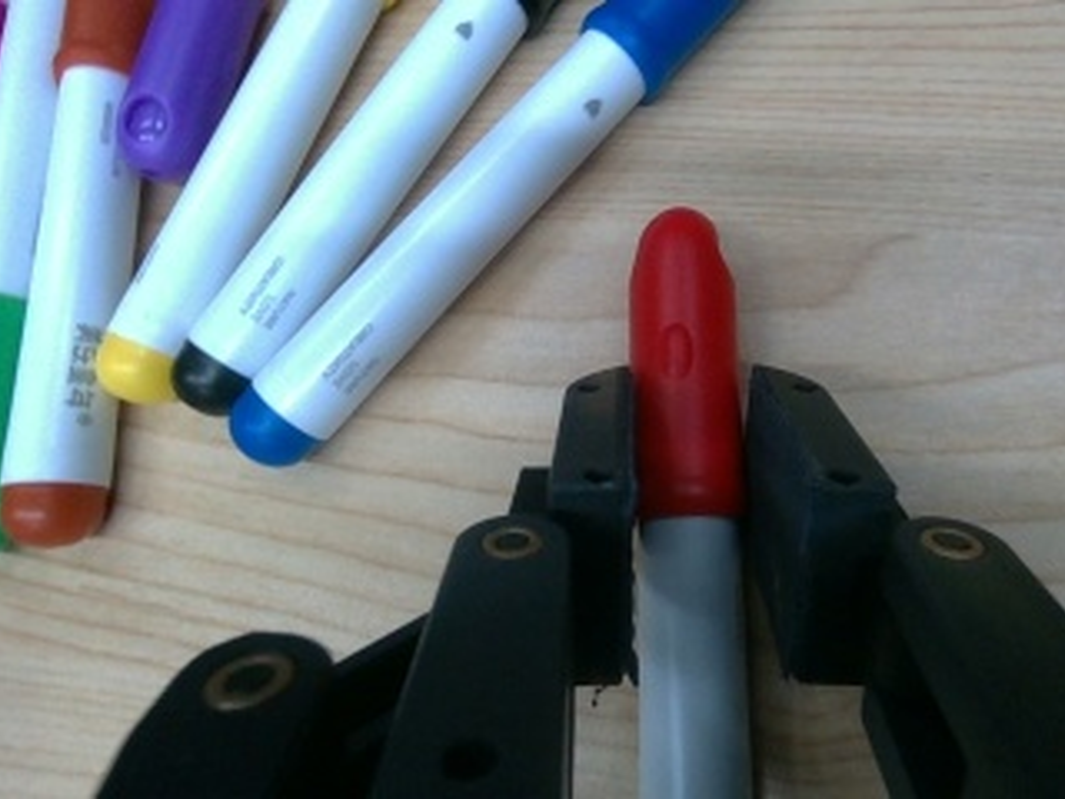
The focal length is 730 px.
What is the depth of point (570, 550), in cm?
7.5
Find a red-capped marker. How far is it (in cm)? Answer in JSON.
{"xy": [693, 747], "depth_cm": 8.1}
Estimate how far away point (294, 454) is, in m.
0.117
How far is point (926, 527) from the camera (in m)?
0.071
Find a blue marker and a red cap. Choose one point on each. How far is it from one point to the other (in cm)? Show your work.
Blue marker: pixel (647, 34), depth ≈ 11.8 cm
Red cap: pixel (680, 284), depth ≈ 9.5 cm
Offset in the image plane ≈ 4.5 cm
Depth offset = 11.8 − 9.5 = 2.3 cm
Total distance = √(offset in the image plane² + depth offset²) = √(4.5² + 2.3²) = 5.1 cm
